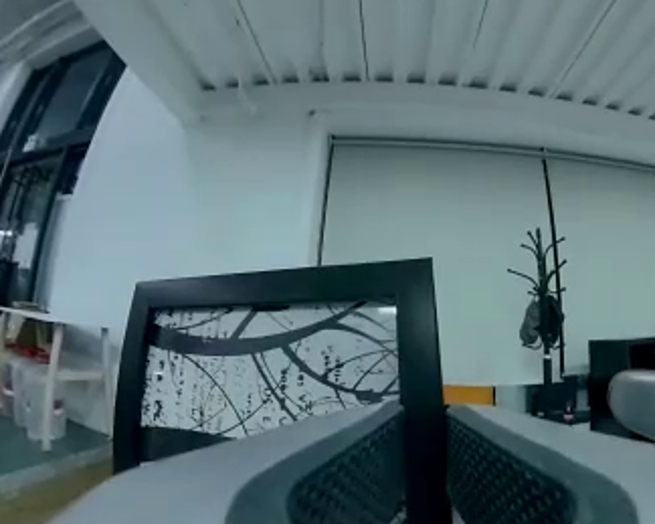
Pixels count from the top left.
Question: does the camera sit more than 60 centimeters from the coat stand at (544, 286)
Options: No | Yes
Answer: Yes

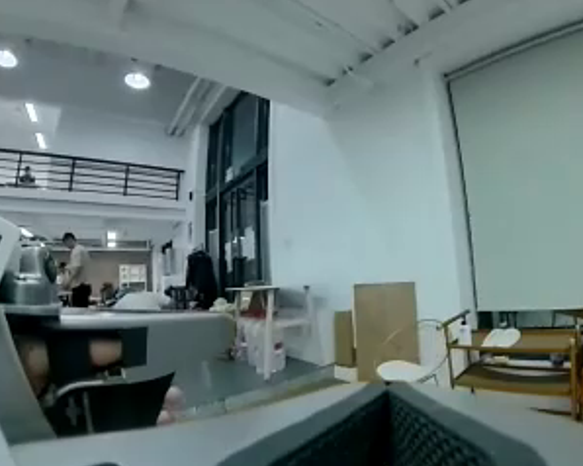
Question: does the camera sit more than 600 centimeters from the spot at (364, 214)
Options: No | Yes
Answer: No

